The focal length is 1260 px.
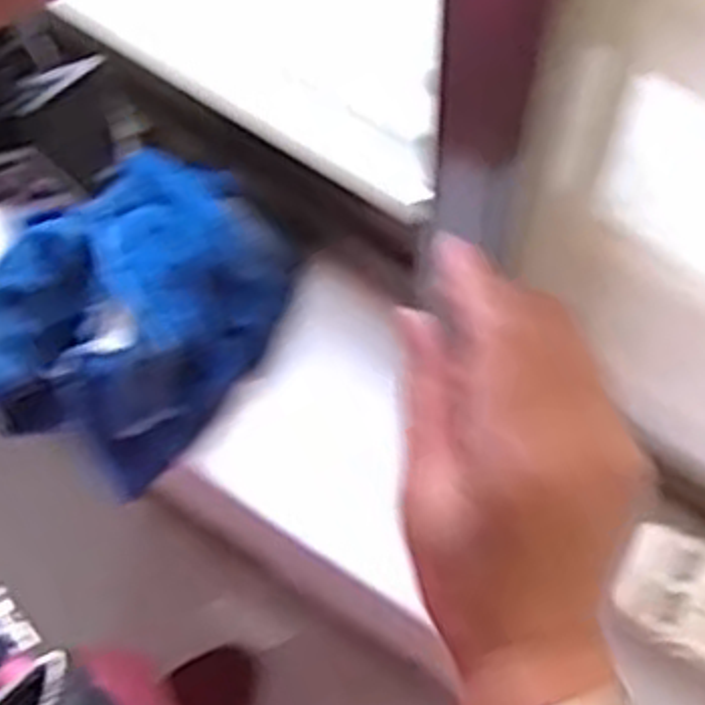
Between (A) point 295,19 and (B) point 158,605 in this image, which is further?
(B) point 158,605

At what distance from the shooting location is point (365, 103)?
0.703 metres

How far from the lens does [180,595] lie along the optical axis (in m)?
1.378

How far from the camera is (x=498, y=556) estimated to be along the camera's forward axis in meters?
0.407

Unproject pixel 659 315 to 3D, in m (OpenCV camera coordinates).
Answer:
(0.140, -0.017, 0.568)

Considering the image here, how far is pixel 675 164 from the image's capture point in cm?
64.9

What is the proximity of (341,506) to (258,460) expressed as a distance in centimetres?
4.9

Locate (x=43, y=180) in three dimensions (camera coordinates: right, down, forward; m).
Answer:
(-0.076, -0.043, 0.319)

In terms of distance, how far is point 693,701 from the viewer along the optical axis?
22.86 inches

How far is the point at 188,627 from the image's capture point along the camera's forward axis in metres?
1.376

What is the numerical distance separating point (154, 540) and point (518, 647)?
1.017 meters

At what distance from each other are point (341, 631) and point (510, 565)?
1.024m

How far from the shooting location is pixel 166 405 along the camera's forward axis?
0.621m

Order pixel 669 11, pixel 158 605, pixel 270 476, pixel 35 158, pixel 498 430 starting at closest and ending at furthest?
pixel 35 158 → pixel 498 430 → pixel 270 476 → pixel 669 11 → pixel 158 605

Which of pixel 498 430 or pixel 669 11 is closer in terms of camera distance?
pixel 498 430

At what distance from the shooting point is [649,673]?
0.586 m

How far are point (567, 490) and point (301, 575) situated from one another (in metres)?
1.012

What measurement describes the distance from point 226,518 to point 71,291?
2.585 feet

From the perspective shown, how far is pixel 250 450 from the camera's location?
2.125ft

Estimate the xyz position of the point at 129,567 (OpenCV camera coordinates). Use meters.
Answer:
(-0.238, 0.230, 1.380)

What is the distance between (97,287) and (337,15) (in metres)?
0.189

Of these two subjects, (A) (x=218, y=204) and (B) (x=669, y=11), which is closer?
(A) (x=218, y=204)

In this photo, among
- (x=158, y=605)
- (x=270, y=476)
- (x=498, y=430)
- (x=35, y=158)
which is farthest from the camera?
(x=158, y=605)
